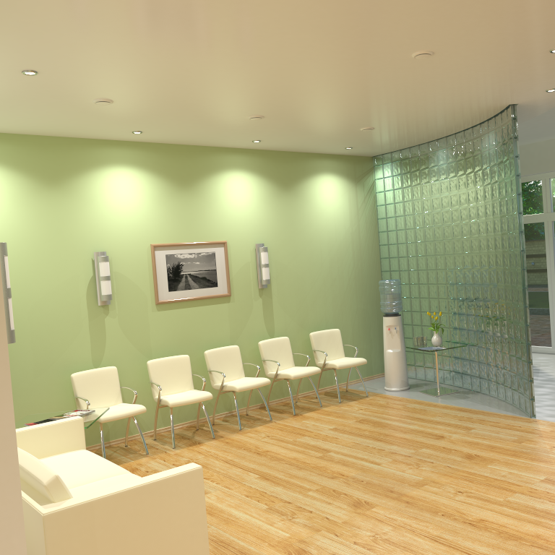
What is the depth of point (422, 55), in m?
4.79
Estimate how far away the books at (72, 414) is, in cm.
583.6
